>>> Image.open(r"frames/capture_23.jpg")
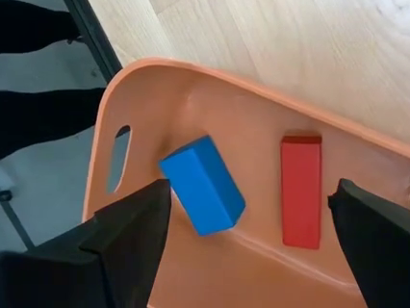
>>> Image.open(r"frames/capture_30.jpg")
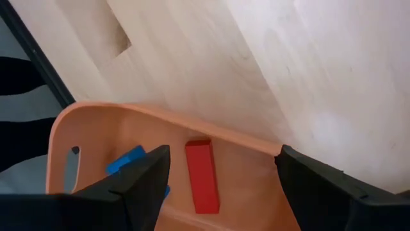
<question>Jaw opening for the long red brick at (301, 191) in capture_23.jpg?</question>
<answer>1.0 inches</answer>
